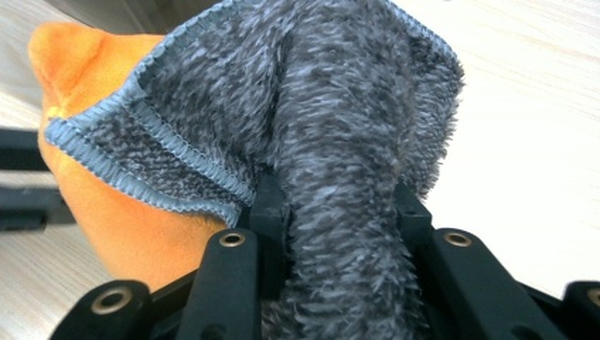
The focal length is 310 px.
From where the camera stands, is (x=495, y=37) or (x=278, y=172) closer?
(x=278, y=172)

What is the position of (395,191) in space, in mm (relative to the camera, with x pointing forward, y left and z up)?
(87, -27, -6)

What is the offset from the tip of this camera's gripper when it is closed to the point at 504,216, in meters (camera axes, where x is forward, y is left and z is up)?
(0.080, -0.121, -0.023)

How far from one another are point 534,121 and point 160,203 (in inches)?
10.04

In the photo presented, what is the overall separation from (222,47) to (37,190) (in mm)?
98

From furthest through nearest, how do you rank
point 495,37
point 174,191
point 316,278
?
point 495,37 > point 174,191 > point 316,278

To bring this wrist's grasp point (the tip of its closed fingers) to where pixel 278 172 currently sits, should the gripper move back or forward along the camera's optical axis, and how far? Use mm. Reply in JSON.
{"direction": "back", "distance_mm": 27}

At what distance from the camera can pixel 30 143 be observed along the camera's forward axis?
12.8 centimetres

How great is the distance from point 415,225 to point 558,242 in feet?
0.561

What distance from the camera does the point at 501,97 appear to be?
9.22 inches

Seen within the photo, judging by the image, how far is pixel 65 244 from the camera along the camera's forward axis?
0.635 feet

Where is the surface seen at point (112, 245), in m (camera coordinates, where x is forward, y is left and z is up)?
(0.099, 0.060, -0.025)

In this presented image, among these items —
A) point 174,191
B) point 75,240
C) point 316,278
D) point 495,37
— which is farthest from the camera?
point 495,37

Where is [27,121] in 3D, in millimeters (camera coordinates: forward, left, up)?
(238, 212, 38)

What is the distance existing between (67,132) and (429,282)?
0.097 m

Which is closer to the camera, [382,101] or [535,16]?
[382,101]

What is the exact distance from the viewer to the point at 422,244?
75 millimetres

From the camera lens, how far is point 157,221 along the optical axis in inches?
3.85

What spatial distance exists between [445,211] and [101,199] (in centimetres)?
18.5

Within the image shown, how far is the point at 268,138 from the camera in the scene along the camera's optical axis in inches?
3.68

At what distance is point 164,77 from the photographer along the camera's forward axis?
8.8cm

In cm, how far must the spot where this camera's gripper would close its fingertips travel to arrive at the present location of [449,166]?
13.5

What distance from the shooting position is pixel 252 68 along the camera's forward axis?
0.091m

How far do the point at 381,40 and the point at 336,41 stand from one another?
14 millimetres

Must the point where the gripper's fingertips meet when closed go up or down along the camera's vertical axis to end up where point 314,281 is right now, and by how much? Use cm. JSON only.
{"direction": "down", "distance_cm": 1.8}

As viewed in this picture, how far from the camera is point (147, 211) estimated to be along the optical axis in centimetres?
9.7
